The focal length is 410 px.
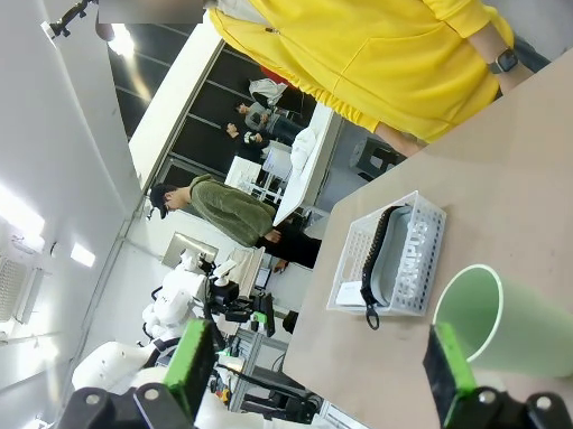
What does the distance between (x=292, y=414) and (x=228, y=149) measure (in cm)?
420.3

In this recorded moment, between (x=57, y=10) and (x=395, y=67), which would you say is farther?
(x=57, y=10)

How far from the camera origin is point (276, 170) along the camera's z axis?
4.624 m

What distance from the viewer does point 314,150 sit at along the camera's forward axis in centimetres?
214.1

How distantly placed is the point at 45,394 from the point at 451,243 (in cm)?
496.7

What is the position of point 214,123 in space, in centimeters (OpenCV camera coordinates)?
(-107.8, -135.5, 592.3)

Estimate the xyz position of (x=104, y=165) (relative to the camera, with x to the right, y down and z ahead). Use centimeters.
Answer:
(-186.8, -49.8, 387.5)

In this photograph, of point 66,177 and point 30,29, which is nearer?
point 30,29

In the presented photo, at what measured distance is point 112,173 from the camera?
420.7 centimetres

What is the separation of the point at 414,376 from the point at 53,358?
15.292ft

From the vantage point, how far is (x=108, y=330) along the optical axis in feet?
16.931

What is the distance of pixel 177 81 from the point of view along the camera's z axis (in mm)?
5767

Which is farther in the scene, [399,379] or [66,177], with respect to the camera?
[66,177]

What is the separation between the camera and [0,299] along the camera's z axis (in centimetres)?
246.1

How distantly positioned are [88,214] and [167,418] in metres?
4.320

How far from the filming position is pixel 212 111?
19.562 ft

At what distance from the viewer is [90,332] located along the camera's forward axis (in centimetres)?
509.6
